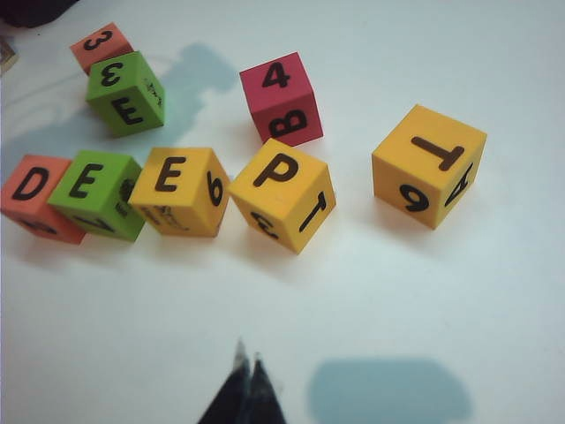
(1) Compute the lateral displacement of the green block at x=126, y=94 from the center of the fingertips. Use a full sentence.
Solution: The lateral shift required before the jaws line up with the green block at x=126, y=94 is 140 millimetres to the left.
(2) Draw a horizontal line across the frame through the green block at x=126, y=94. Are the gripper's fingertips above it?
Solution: No.
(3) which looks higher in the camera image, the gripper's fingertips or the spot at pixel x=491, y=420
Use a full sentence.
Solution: The gripper's fingertips are higher in the camera image.
